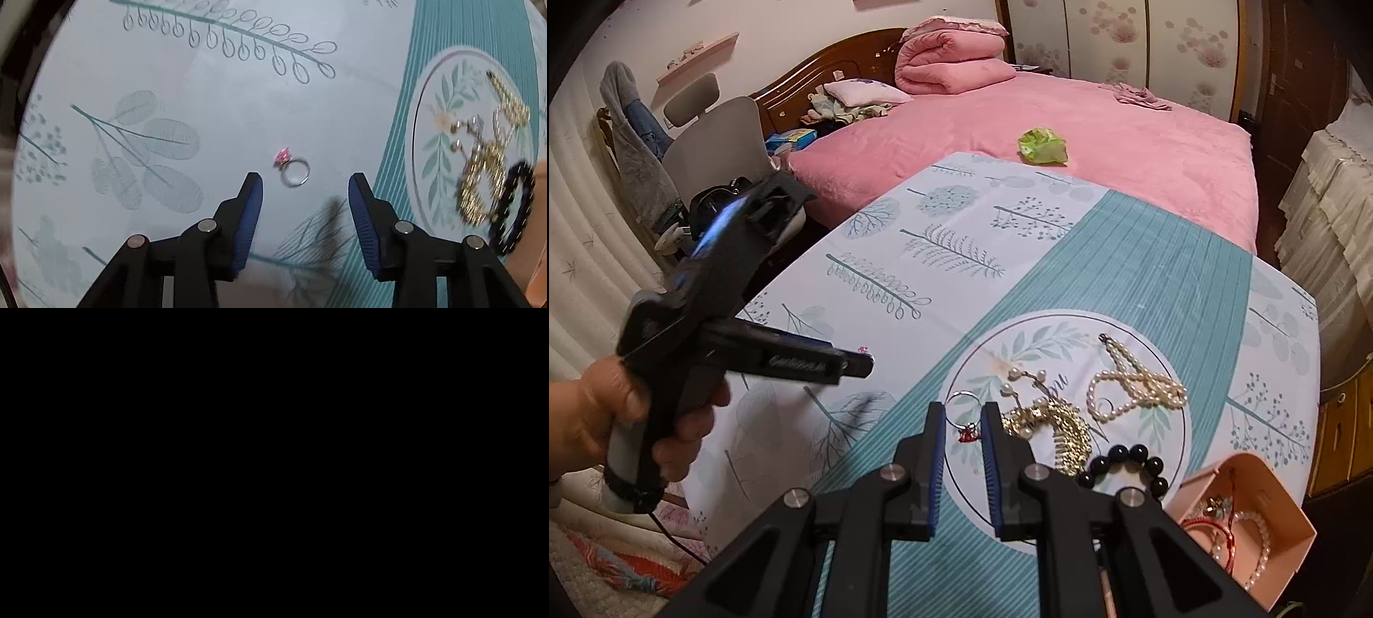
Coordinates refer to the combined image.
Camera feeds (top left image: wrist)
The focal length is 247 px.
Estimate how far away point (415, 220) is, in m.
0.15
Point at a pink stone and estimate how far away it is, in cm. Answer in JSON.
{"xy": [293, 170], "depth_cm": 14.3}
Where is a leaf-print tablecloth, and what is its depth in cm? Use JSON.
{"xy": [184, 71], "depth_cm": 14.1}
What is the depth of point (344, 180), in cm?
14.7
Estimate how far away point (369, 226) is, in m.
0.08
